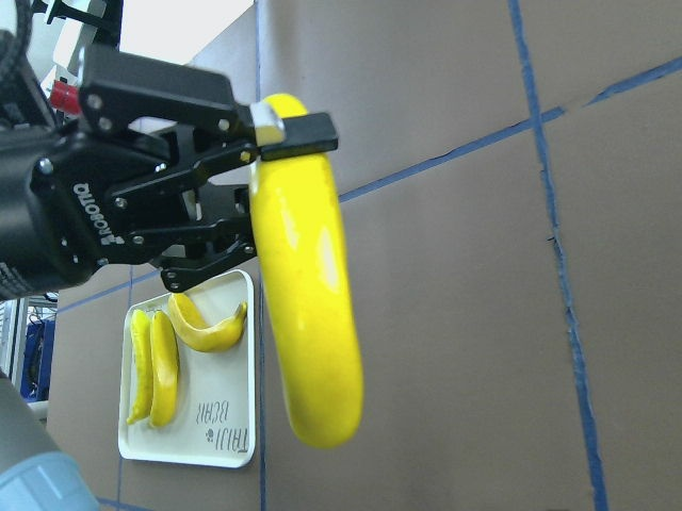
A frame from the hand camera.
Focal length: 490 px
depth from camera for the point at <540, 75>
452 mm.
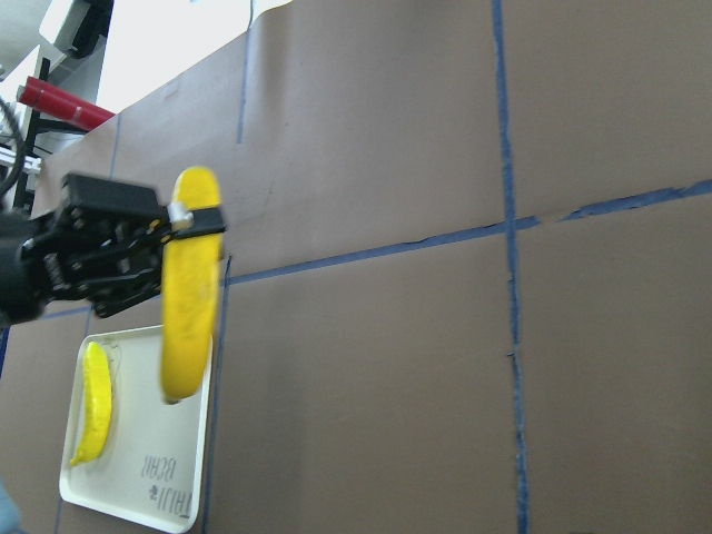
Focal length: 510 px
depth from camera for the point at <546, 296>
420 mm.
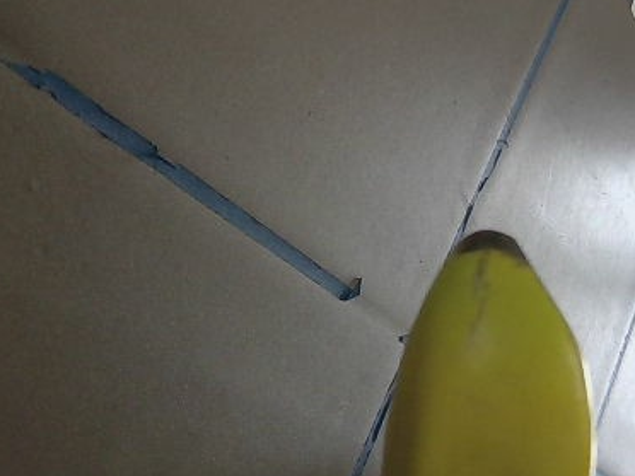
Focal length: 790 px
depth from camera for the point at <480, 24>
567 mm.
